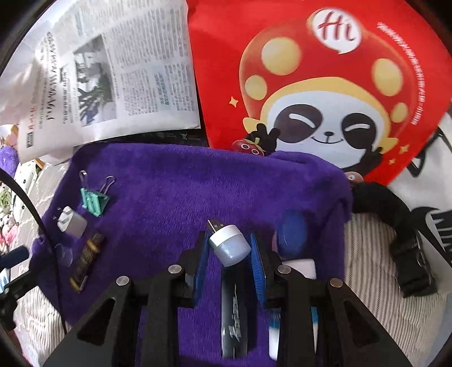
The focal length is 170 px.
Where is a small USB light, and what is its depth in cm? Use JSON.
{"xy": [228, 246], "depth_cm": 10.5}
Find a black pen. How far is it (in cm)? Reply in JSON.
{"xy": [233, 313], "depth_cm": 10.6}
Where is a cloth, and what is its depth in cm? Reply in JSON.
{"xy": [175, 192], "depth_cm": 17.2}
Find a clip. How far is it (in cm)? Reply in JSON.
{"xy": [94, 200], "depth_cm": 15.4}
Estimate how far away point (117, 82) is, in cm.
12.3
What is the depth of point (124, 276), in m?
0.066
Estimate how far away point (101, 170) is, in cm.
18.4
